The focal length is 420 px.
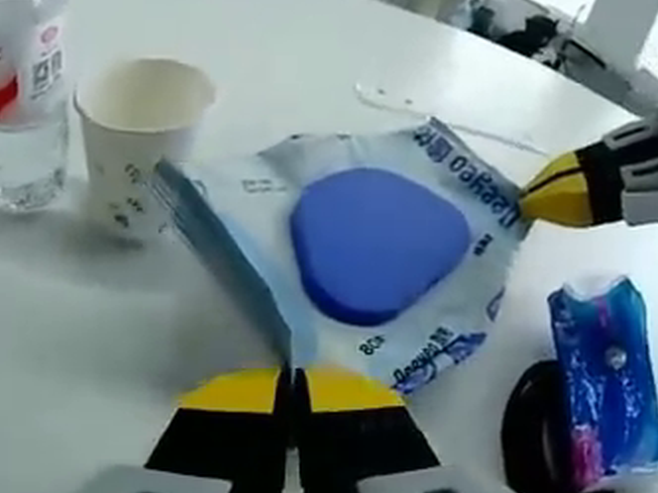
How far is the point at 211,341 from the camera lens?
0.190 metres

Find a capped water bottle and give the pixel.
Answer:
(10, 44)

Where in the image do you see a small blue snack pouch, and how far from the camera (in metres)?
(611,373), 0.209 metres

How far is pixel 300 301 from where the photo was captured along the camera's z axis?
150mm

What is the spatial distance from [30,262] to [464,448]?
241mm

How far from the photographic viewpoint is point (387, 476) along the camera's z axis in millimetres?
70

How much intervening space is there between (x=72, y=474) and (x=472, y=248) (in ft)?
0.697

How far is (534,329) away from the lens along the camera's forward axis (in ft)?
0.871

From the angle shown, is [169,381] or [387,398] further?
[169,381]

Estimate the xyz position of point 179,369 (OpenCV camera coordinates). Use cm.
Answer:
(-6.5, 5.7, 17.5)

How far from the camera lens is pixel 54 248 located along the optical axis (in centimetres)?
18.8

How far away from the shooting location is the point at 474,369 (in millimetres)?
228

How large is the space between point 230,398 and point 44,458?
103mm

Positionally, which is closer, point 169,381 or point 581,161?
point 169,381

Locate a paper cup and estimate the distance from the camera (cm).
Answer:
(141,141), 15.5 cm

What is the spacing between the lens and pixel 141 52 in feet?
1.175

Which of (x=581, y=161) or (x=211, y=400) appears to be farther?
(x=581, y=161)

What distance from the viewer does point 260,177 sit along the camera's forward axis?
0.180 meters

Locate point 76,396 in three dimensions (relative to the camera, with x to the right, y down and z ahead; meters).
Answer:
(-0.103, 0.068, 0.146)

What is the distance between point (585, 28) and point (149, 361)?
3.370 metres
